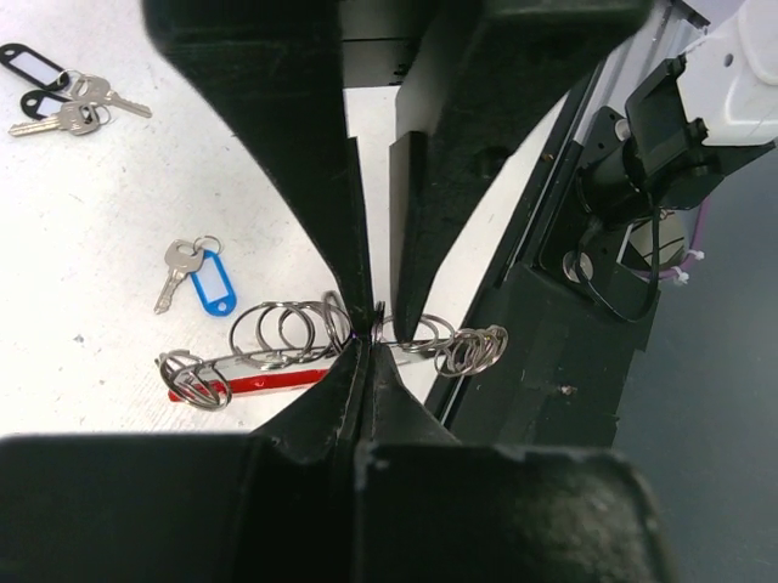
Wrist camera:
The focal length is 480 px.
Operator: Would the centre of the photo get closer to the blue-tagged key seen at (x=212, y=282) if the blue-tagged key seen at (x=212, y=282) were nudged slightly rightward?
Robot: yes
Operator: If you stood in front of the camera looking at it, would the blue-tagged key seen at (x=212, y=282) be on your left?
Robot: no
